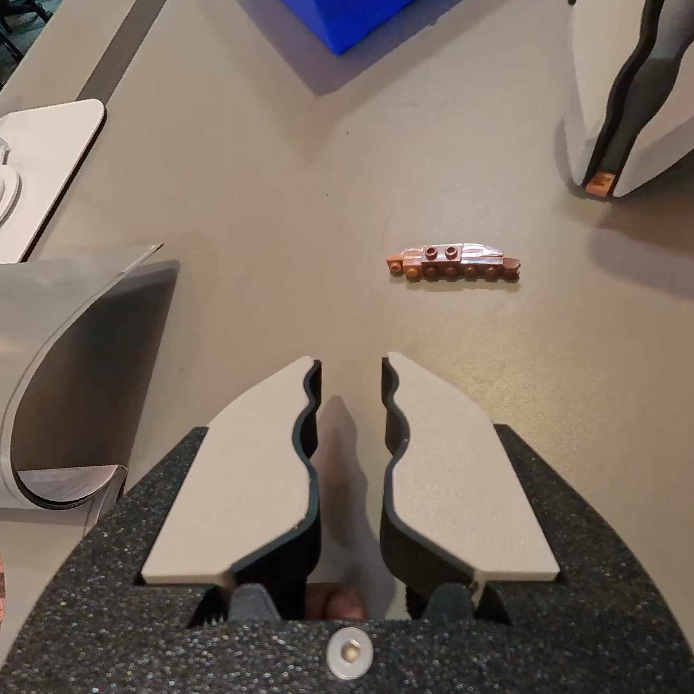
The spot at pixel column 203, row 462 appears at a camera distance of 0.082 m.
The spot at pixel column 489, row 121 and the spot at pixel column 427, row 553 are 0.204 m apart.
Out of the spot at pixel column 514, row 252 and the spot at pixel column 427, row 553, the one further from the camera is the spot at pixel column 514, row 252.
